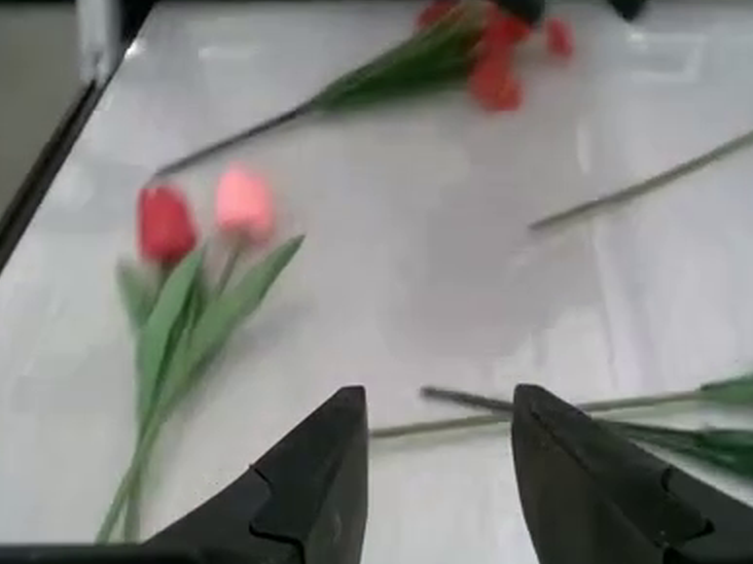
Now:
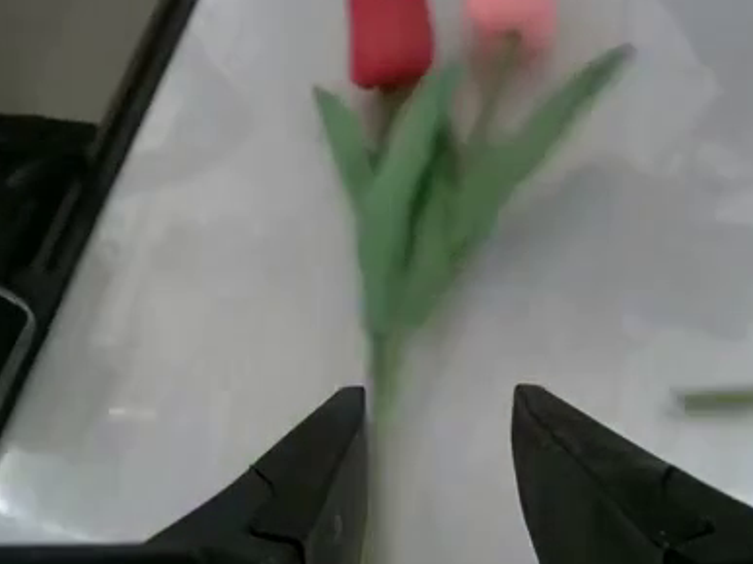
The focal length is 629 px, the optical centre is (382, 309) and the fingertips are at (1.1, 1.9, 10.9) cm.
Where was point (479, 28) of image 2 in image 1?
[223, 224]
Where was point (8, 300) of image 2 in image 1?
out of view
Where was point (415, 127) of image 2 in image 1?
[175, 286]
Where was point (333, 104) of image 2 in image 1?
[129, 268]
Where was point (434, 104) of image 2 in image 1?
[193, 268]
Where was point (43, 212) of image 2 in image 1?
out of view
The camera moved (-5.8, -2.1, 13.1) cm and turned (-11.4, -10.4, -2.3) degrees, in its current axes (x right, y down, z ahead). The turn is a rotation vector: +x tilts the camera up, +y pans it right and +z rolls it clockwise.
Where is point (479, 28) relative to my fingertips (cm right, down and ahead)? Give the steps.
Match in image 1: (223, 224)
Lens distortion: small
Corrected for the turn = (223, 224) rotated by (11.4, 10.4, 2.3) degrees = (342, 91)
Shift in x = 342 − 479 = -137 px
Pixels from centre = 342 − 382 = -40 px
Depth = (focal length × move right − pixels from centre × move ahead) / shift = (629 × (-5.8) − (-40) × 13.1) / (-137) = (-3648.2 − (-524)) / (-137) = -3124.2 / (-137) = 22.8 cm
Right of the camera = (x − centre x) × depth / focal length = (479 − 382) × 22.8 / 629 = 3.5 cm
Down from the camera = (y − centre y) × depth / focal length = (28 − 309) × 22.8 / 629 = -10.2 cm
Offset = (right, down, depth) − fingertips = (3.5, -10.2, 22.8) − (1.1, 1.9, 10.9) = (2.4, -12.1, 11.9) cm
Between the fingers? no
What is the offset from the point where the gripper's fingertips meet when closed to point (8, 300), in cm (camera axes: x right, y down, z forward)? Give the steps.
Match in image 1: out of view, so can't triangulate
Depth ≈ 21.3 cm
Right of the camera = (x − centre x) × depth / focal length = (8 − 382) × 21.3 / 629 = -12.7 cm
Down from the camera = (y − centre y) × depth / focal length = (300 − 309) × 21.3 / 629 = -0.3 cm
Offset = (right, down, depth) − fingertips = (-12.7, -0.3, 21.3) − (1.1, 1.9, 10.9) = (-13.8, -2.2, 10.4) cm
Between the fingers? no
